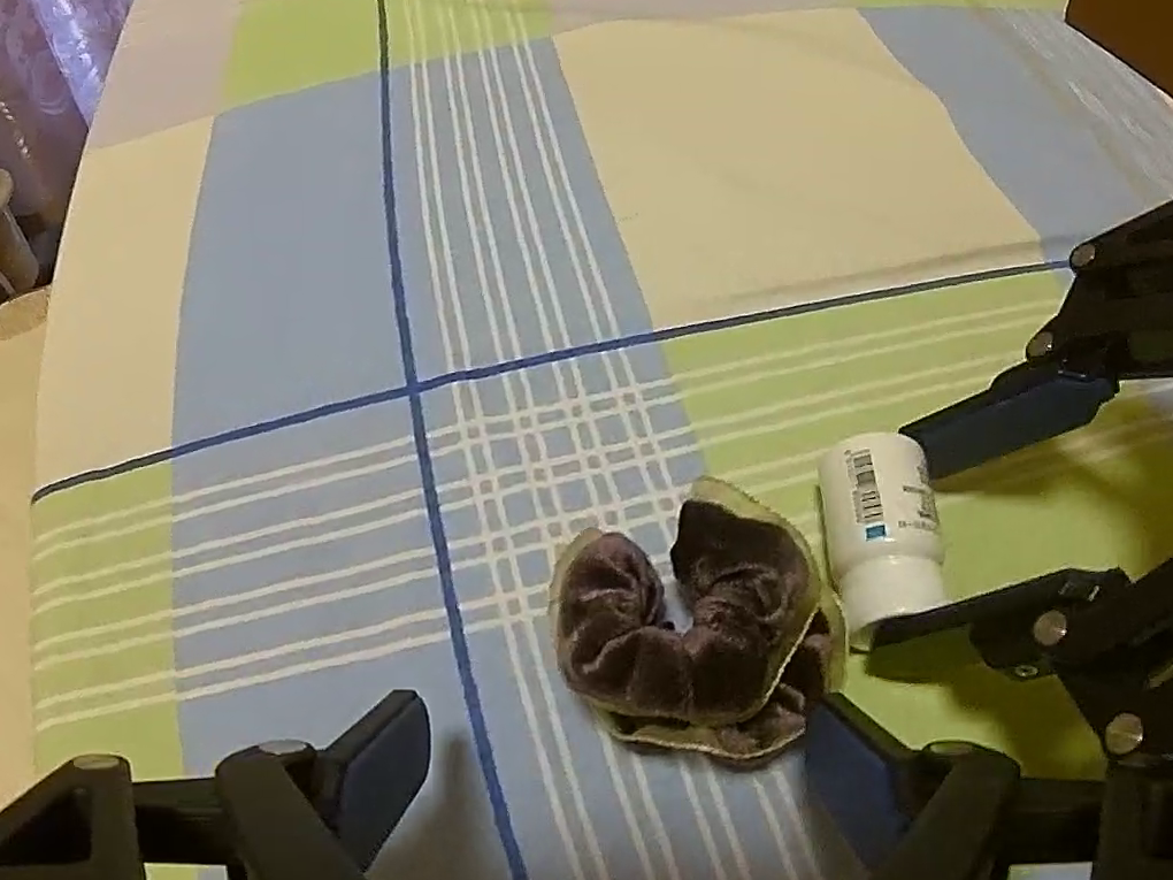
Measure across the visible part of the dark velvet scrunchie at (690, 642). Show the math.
True span ≈ 5.5 cm
Opposite edges: (573, 690), (821, 583)
Apparent span = sqrt((821 - 573)^2 + (690 - 583)^2) = 270 px
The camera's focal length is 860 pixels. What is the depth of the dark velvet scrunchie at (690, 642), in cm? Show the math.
Distance from the camera = focal length * true span / apparent span = 860 * 5.5 / 270 = 17.5 cm
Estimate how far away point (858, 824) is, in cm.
11.9
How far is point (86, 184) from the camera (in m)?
0.291
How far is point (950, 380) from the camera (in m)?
0.240
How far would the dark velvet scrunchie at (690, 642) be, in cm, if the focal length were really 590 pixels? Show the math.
Distance from the camera = focal length * true span / apparent span = 590 * 5.5 / 270 = 12.0 cm
